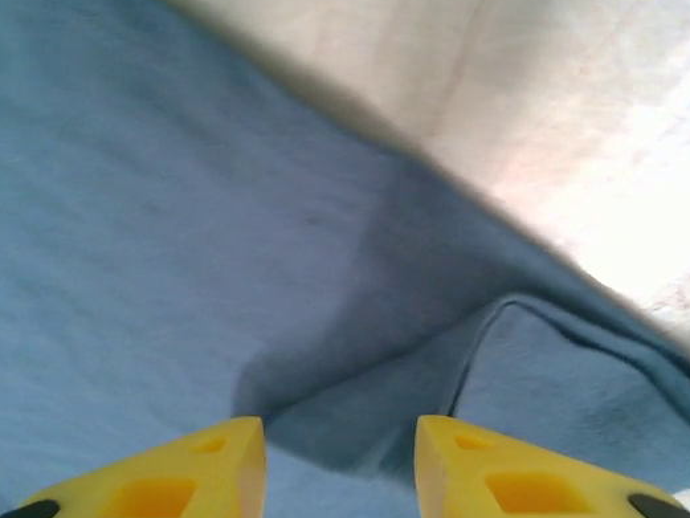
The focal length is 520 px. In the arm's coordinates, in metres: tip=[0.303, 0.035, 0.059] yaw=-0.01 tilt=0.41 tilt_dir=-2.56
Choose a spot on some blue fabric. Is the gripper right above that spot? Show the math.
Blue fabric: pixel (111, 259)
Spot straight below the gripper: (406, 262)
Error right in the image ≈ -0.098 m
Error up in the image ≈ -0.024 m
Image right, in the arm's axes = (cos(yaw), sin(yaw)) = (cos(-0.01), sin(-0.01)) = (1.000, -0.010)
Image up, in the arm's axes = (-sin(yaw), cos(yaw)) = (0.010, 1.000)
Move = error right · image right + error up · image up = -0.098 · (1.000, -0.010) + (-0.024) · (0.010, 1.000) = (-0.098, -0.023) m
Goal = tip + move = (0.303, 0.035) + (-0.098, -0.023) = (0.205, 0.012) m
Length of the move = √((-0.098)² + (-0.023)²) = 0.101 m
Lined up (within 0.02 m)? 0.101 ≥ 0.02, so no
